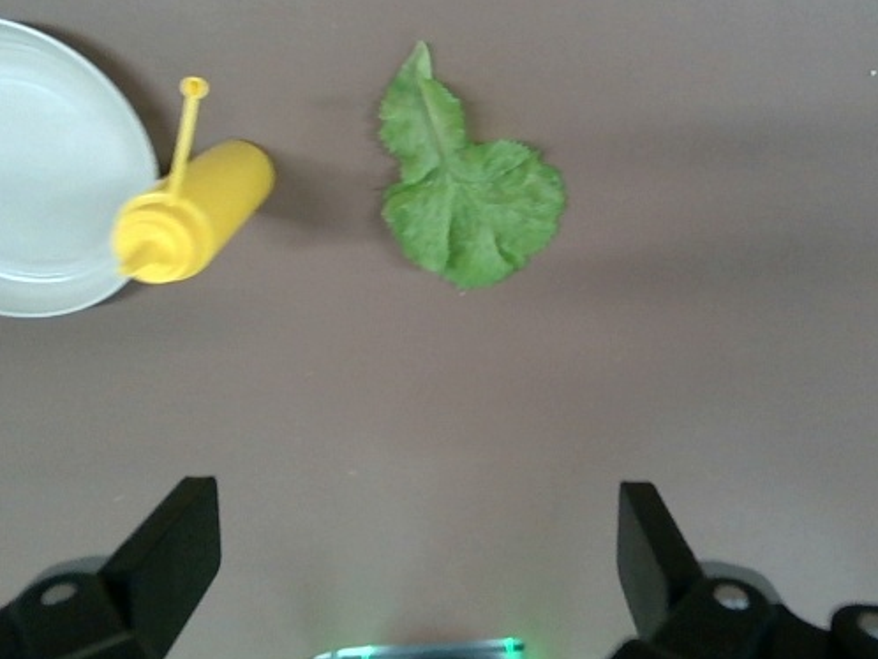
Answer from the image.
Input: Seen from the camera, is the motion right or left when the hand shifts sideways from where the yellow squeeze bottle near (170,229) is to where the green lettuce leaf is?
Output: right
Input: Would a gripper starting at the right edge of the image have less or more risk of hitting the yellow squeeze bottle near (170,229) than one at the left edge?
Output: less
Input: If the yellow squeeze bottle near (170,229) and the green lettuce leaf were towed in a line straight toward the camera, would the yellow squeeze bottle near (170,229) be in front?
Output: yes
